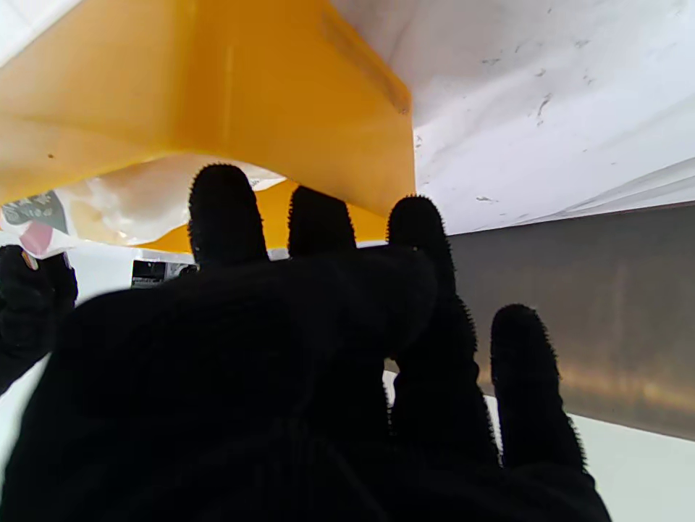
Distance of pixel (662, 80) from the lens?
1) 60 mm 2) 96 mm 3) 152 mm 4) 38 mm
3

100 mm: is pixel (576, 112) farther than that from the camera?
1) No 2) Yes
2

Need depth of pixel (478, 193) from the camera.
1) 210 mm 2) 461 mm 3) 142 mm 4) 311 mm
4

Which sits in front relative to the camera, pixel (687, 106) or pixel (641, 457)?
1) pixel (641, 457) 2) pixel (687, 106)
2

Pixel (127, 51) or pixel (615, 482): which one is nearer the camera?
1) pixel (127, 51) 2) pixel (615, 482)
1

